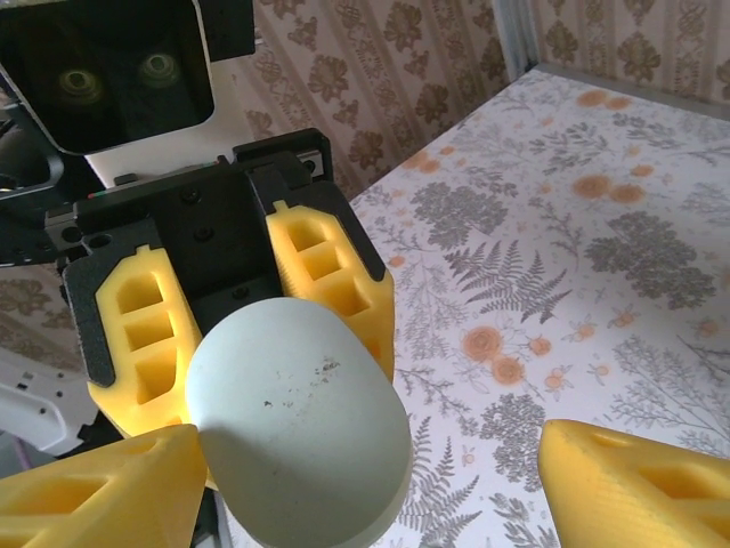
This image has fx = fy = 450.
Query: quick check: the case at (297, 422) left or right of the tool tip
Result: Left.
